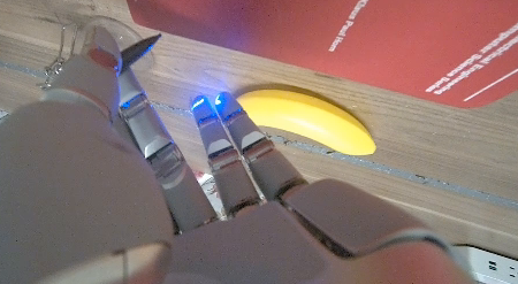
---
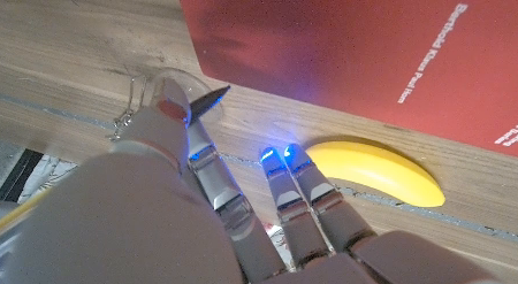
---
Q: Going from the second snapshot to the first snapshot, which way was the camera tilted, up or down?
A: down
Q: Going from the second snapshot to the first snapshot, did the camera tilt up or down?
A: down
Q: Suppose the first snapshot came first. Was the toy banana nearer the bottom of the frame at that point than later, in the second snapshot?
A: no
